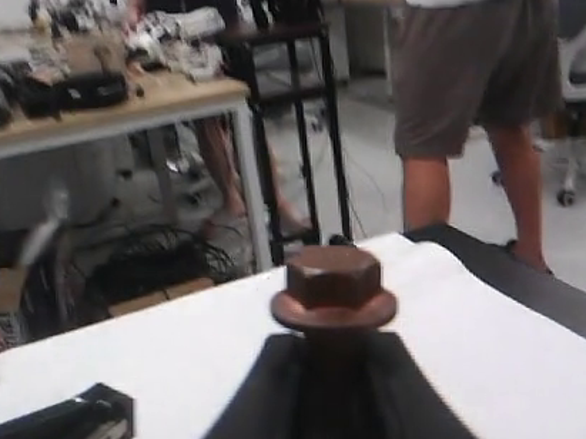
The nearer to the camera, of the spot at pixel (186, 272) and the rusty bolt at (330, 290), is the rusty bolt at (330, 290).
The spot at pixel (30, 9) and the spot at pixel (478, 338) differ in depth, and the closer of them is the spot at pixel (478, 338).
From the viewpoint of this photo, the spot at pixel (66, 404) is 0.9 feet away.
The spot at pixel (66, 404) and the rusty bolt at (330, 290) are 0.7 feet apart.
